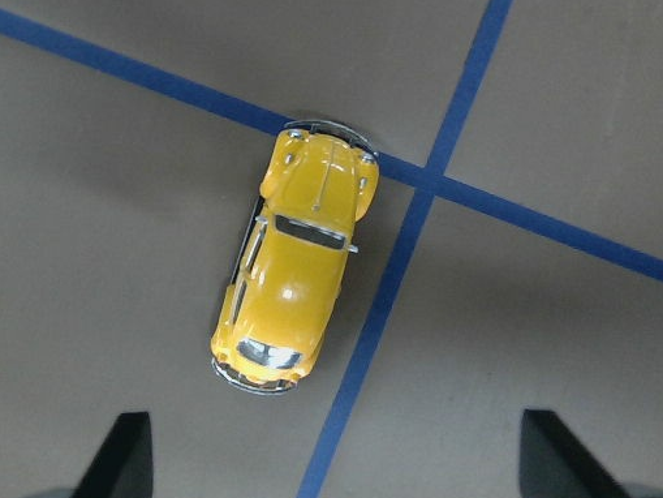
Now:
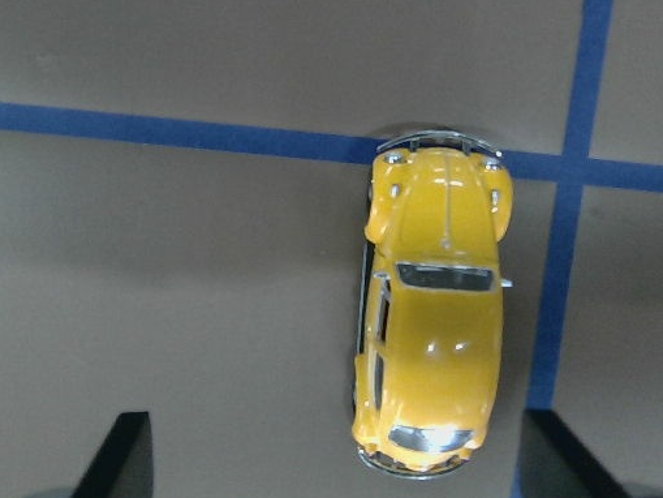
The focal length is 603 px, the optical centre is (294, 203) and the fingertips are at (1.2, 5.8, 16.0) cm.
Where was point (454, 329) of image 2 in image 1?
[306, 272]
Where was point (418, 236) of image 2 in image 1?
[297, 198]
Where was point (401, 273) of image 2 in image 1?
[277, 221]
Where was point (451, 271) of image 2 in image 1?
[314, 230]
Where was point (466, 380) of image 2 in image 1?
[306, 315]
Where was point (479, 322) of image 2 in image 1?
[326, 272]
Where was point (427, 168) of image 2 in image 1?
[318, 149]
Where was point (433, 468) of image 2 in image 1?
[267, 384]
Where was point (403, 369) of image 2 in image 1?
[260, 296]
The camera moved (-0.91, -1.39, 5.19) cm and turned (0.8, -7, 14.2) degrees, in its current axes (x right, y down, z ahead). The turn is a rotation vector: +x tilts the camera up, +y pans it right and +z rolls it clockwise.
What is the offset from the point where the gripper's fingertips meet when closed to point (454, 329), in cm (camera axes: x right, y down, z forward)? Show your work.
Match in image 1: (306, 272)
Lens distortion: small
With the camera's turn undone = (306, 272) rotated by (-0.8, 7, -14.2) degrees = (398, 267)
Parallax in y = 267 - 329 = -62 px
Pixels from centre = 267 - 203 = 64 px
Depth = (focal length * move down - pixels from centre * move ahead) / parallax = (603 * (-1.39) - 64 * 5.19) / (-62) = (-838.17 - 332.16) / (-62) = -1170.33 / (-62) = 18.9 cm
Right of the camera = (x - centre x) * depth / focal length = (454 - 294) * 18.9 / 603 = 5.0 cm
Down from the camera = (y - centre y) * depth / focal length = (329 - 203) * 18.9 / 603 = 3.9 cm
From the fingertips = (right, down, depth) - fingertips = (5.0, 3.9, 18.9) - (1.2, 5.8, 16.0) = (3.8, -1.9, 2.9) cm
Between the fingers? no
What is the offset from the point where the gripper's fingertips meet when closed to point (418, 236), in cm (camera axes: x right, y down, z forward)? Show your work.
Match in image 1: (297, 198)
Lens distortion: small
With the camera's turn undone = (297, 198) rotated by (-0.8, 7, -14.2) degrees = (370, 197)
Parallax in x = 370 - 418 = -48 px
Pixels from centre = 370 - 294 = 76 px
Depth = (focal length * move right - pixels from centre * move ahead) / parallax = (603 * (-0.91) - 76 * 5.19) / (-48) = (-548.73 - 394.44) / (-48) = -943.17 / (-48) = 19.6 cm
Right of the camera = (x - centre x) * depth / focal length = (418 - 294) * 19.6 / 603 = 4.0 cm
Down from the camera = (y - centre y) * depth / focal length = (236 - 203) * 19.6 / 603 = 1.1 cm
From the fingertips = (right, down, depth) - fingertips = (4.0, 1.1, 19.6) - (1.2, 5.8, 16.0) = (2.8, -4.7, 3.6) cm
Between the fingers? no
